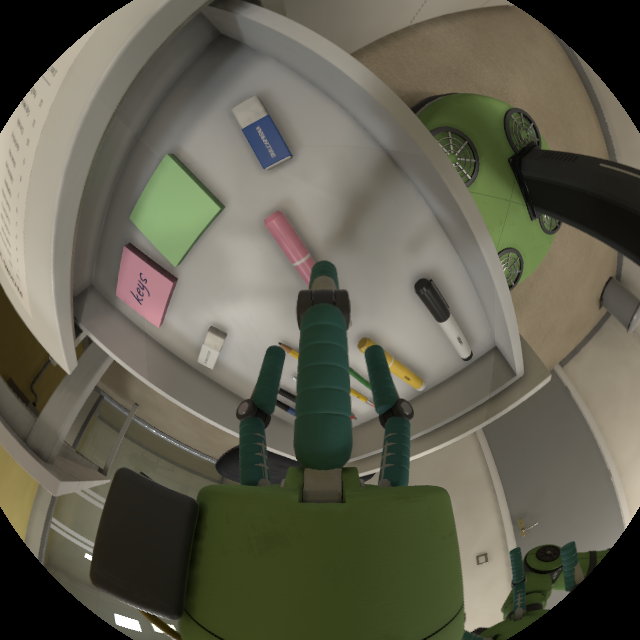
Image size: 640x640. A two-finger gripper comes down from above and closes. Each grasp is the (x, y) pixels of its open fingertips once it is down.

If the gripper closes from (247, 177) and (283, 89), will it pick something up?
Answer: No

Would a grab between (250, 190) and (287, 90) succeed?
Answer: No

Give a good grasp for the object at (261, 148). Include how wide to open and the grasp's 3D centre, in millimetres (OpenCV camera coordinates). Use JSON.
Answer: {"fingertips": [[237, 147], [290, 119]], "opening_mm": 45, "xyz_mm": [-42, -139, 121]}

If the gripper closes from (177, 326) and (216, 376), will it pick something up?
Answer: No

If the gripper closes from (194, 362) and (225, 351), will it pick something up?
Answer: No

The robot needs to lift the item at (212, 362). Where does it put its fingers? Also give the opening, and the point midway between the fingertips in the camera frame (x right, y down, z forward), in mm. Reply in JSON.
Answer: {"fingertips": [[196, 338], [228, 354]], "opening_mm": 44, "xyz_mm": [-128, 31, 243]}

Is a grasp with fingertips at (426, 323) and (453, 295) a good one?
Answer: Yes

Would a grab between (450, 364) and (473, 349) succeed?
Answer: No

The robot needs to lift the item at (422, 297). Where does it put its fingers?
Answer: [[433, 333], [460, 313]]

